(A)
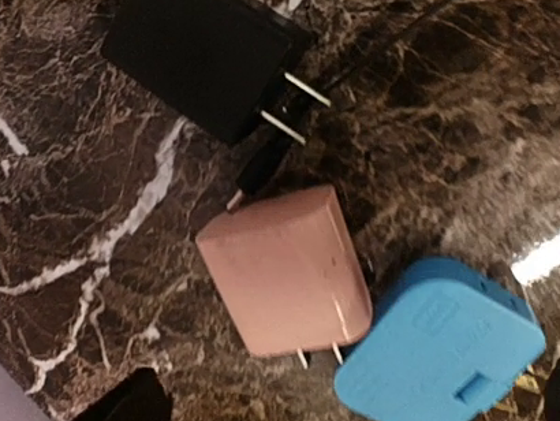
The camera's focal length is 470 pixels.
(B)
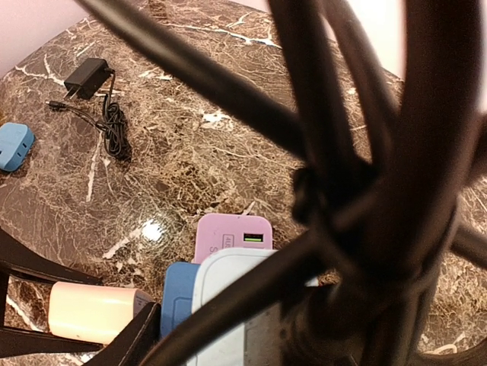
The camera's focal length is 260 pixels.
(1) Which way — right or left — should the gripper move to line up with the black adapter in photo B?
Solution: Left.
